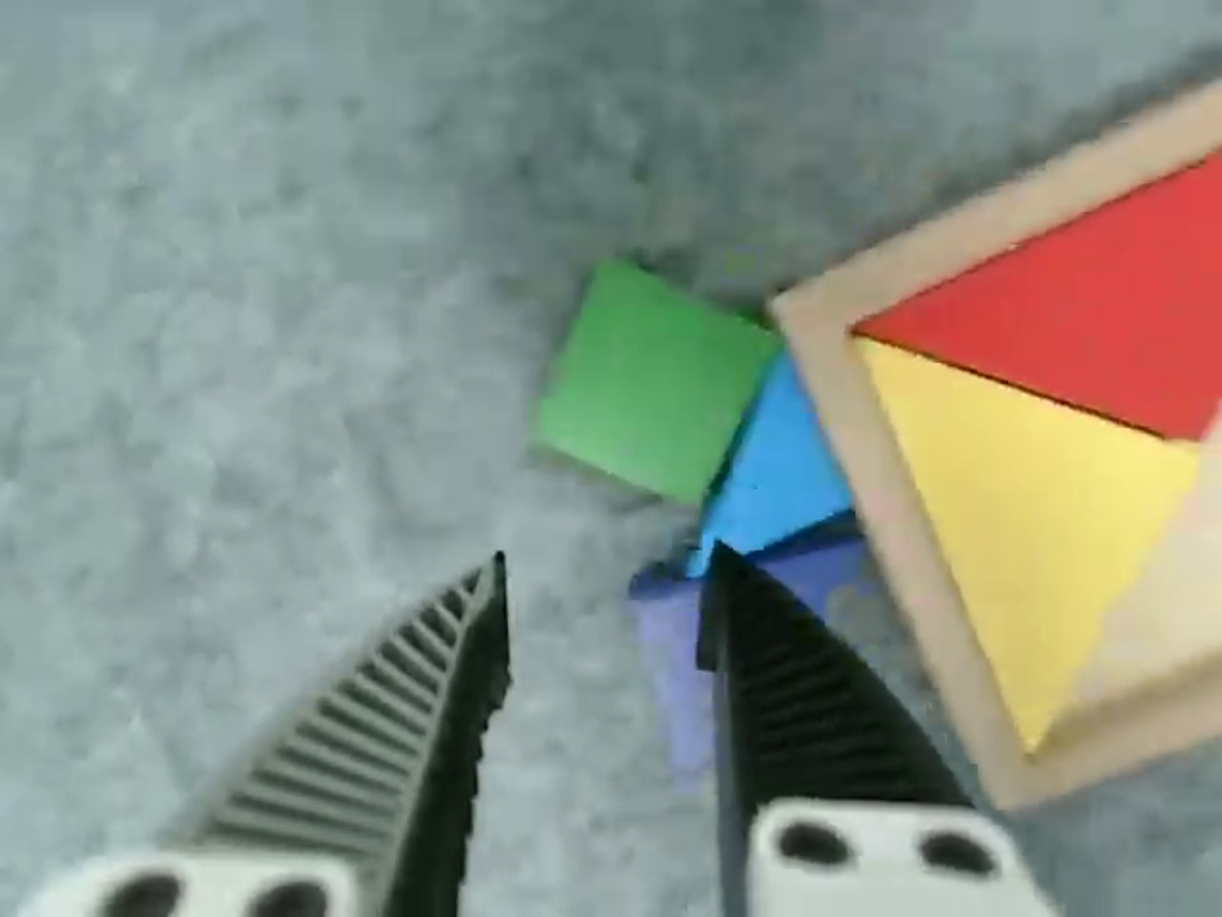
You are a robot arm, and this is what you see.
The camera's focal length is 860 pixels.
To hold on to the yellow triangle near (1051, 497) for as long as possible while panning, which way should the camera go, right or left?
right
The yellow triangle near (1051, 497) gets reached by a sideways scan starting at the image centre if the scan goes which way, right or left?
right
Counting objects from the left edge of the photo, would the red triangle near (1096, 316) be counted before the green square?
no
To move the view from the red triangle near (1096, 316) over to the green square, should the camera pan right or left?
left
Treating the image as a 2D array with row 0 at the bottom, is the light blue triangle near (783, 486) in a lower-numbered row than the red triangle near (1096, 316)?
yes
